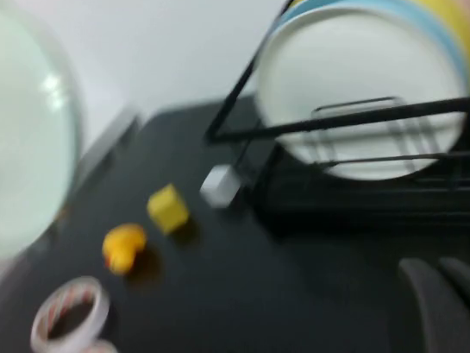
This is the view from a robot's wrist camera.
### Looking from the camera, should the label 'the white block at (221, 186) is on the left of the tape roll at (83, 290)' be rejected?
yes

### Which has less clearance from the photo's bottom edge, the tape roll or the white block at (221, 186)?
the tape roll

### After mirroring the image horizontally, which of the two has the larger x coordinate, the white block at (221, 186) or the tape roll?
the tape roll

